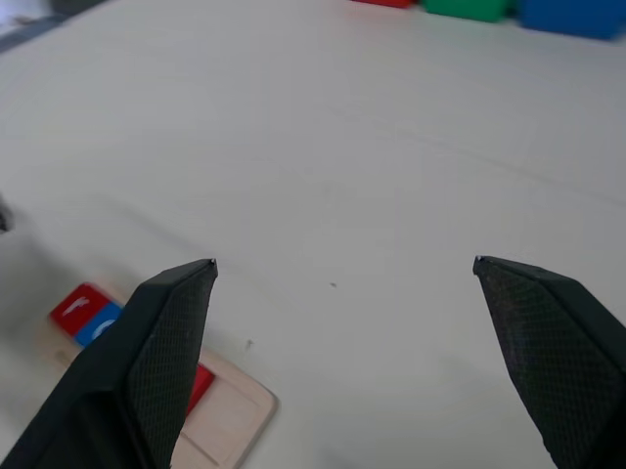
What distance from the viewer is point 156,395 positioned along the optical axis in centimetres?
6.5

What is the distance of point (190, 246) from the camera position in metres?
0.30

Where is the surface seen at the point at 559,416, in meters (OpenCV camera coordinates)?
(0.046, 0.033, 0.070)

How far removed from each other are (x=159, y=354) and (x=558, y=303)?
73 millimetres

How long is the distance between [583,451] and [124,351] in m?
0.08

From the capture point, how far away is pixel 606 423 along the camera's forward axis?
0.197 feet

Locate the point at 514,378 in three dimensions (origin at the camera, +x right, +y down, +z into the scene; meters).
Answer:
(0.046, 0.032, 0.086)

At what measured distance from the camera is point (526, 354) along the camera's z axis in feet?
0.26

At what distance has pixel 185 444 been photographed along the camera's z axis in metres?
0.21

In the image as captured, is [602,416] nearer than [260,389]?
Yes

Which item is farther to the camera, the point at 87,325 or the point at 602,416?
the point at 87,325

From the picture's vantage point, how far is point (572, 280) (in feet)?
0.25

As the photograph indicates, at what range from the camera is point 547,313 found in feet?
0.24

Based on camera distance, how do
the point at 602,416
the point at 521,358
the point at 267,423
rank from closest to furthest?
1. the point at 602,416
2. the point at 521,358
3. the point at 267,423

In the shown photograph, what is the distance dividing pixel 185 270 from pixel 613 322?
0.09 meters

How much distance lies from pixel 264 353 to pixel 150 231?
15.1 cm

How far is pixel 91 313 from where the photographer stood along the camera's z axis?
0.26m

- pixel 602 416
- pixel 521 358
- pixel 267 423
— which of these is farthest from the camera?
pixel 267 423

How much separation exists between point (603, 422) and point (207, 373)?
0.20 metres

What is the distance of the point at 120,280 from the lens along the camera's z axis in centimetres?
28.7

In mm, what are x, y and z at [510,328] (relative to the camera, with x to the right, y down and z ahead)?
(46, 21, 88)

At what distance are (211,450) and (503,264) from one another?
182 millimetres
